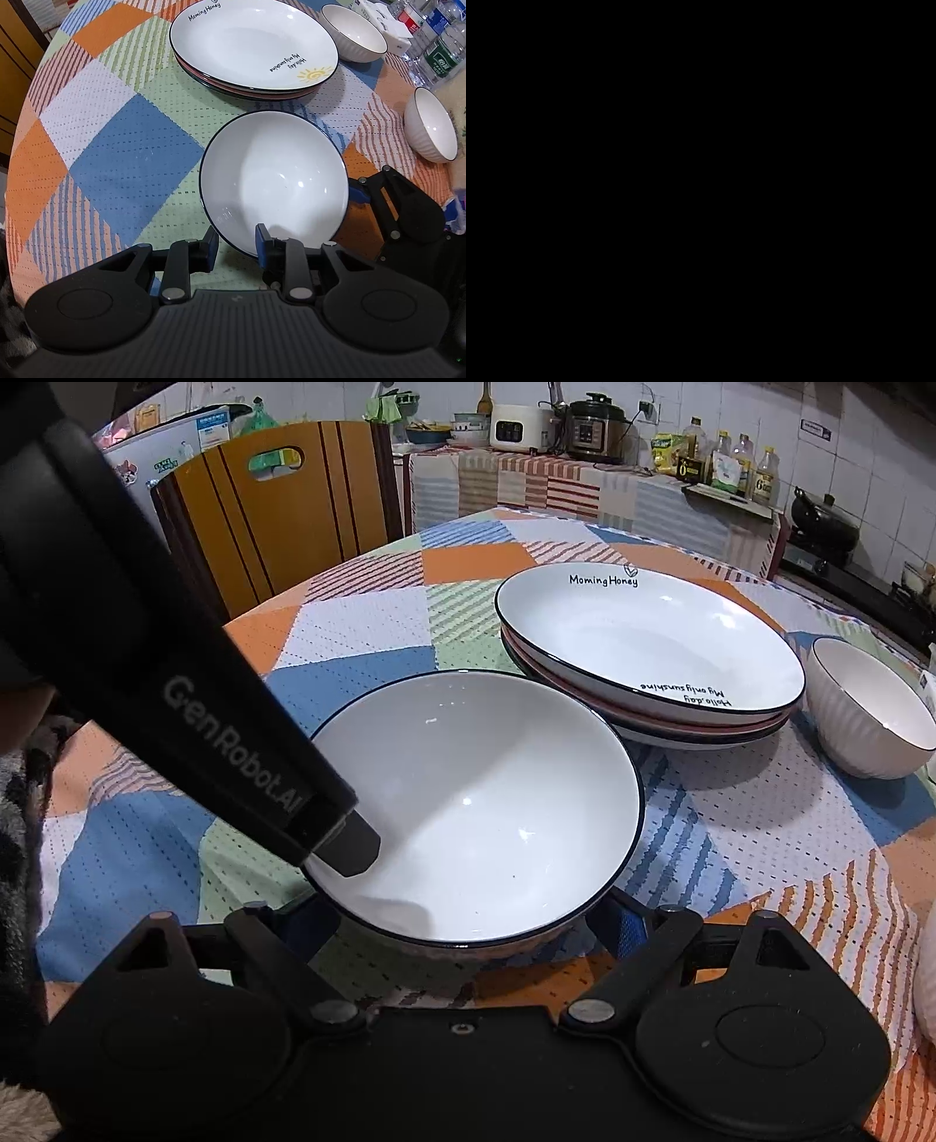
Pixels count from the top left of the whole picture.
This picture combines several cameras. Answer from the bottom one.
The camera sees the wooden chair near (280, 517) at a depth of 21 in.
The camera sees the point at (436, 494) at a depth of 55 in.
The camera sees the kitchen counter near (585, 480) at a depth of 42 in.
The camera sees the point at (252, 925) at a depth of 3 in.
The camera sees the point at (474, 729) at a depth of 7 in.
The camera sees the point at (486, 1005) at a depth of 6 in.
